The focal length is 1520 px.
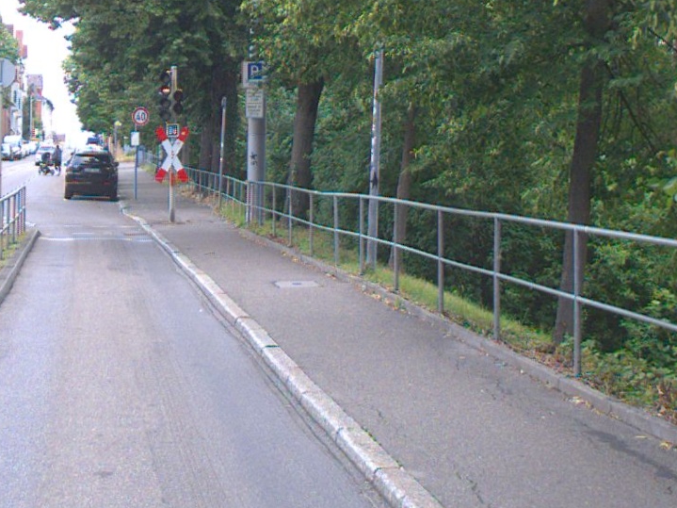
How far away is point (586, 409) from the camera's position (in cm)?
966

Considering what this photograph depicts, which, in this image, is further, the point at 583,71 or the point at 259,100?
the point at 259,100

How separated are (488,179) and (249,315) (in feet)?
22.7

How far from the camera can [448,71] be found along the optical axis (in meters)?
13.1

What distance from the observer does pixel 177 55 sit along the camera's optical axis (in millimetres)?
41021

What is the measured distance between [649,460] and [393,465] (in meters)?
1.27

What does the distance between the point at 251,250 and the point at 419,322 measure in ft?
34.7

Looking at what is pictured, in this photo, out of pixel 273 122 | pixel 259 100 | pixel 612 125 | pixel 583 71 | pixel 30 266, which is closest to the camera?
pixel 583 71

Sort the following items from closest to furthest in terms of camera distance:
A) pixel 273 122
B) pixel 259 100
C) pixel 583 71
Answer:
pixel 583 71, pixel 259 100, pixel 273 122

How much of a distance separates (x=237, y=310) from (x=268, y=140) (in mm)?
19001

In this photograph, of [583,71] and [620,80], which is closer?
[620,80]

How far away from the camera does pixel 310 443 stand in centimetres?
877

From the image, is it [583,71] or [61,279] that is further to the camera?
[61,279]

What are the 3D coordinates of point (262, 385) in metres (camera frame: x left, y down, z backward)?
(0.56, 0.90, -11.10)

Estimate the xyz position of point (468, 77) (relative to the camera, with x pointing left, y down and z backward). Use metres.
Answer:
(-1.12, -1.47, -13.47)

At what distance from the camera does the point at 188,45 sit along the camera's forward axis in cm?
4109

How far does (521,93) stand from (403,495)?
6.94 meters

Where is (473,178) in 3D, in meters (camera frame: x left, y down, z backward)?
(-1.78, -0.97, -20.70)

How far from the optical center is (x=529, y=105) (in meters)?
13.1

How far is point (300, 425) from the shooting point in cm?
931

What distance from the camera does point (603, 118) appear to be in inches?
555

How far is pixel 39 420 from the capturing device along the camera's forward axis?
29.8 ft

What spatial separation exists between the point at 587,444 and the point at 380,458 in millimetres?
1218
